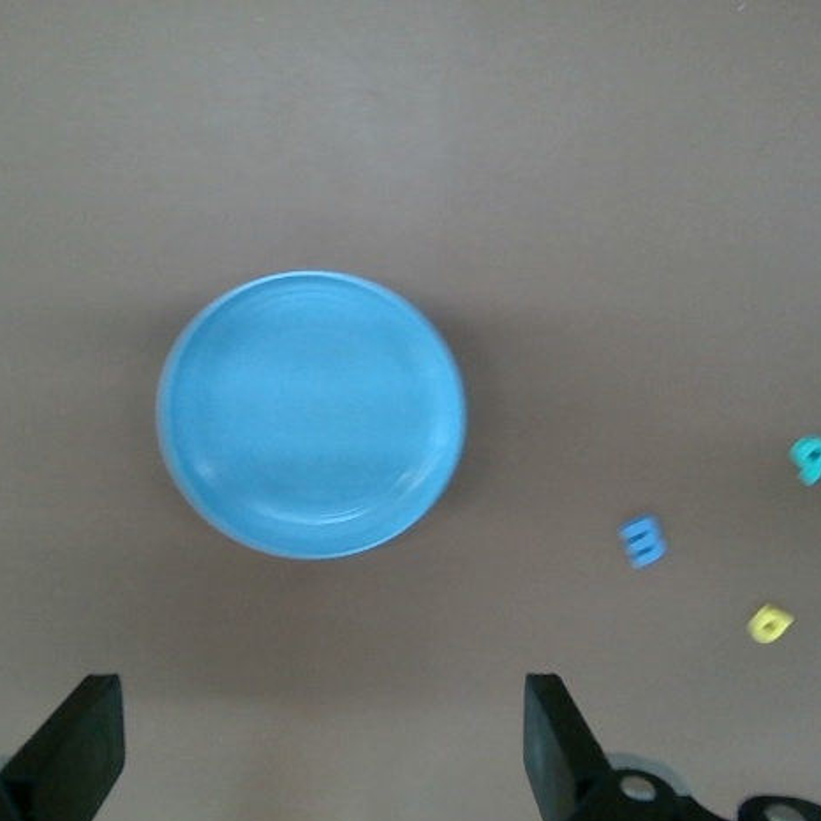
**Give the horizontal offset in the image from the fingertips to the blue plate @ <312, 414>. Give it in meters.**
It's 0.028 meters left.

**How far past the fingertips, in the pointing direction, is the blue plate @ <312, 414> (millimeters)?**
Roughly 308 millimeters ahead of the tips.

